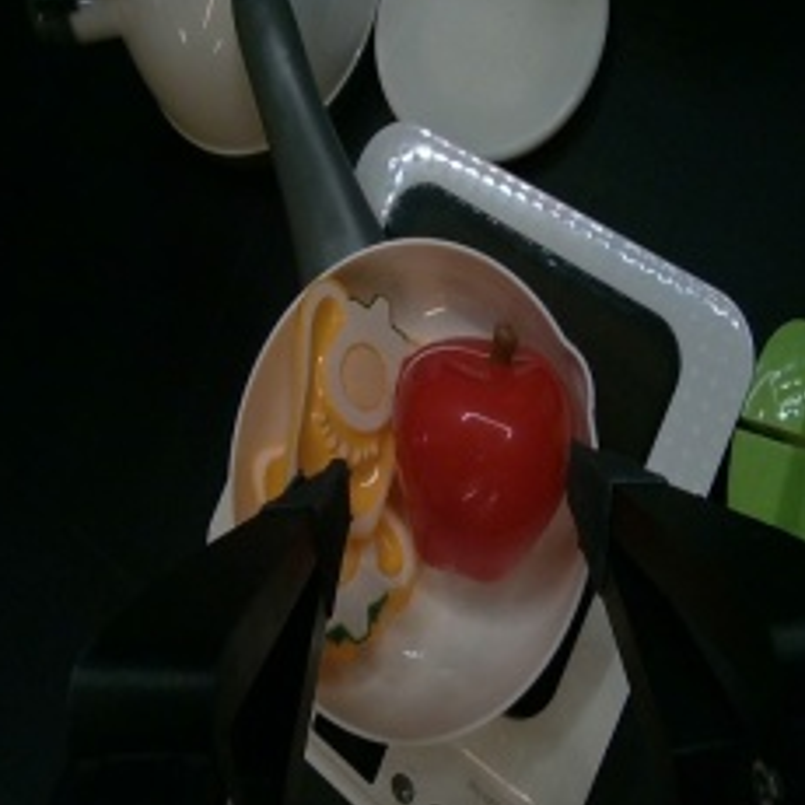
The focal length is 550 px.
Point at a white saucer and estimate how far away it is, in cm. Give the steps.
Pixel: (491, 61)
Endpoints: (379, 63), (596, 63)
Size in pixels = 596 - 379 = 217 px
Actual size ~ 9.5 cm
Distance from the camera = focal length * actual size / size in pixels = 550 * 9.5 / 217 = 24.1 cm
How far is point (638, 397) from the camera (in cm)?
19.4
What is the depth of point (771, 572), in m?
0.08
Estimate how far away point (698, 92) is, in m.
0.22
